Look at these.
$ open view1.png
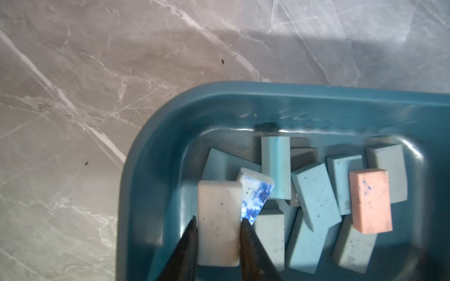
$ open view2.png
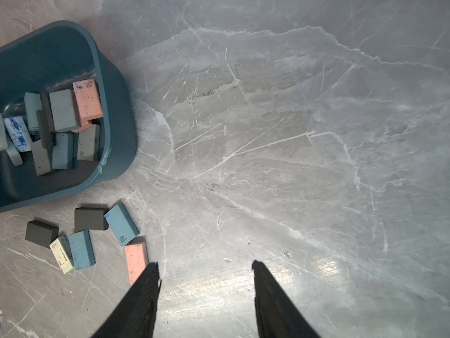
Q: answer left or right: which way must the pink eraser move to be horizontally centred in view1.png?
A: left
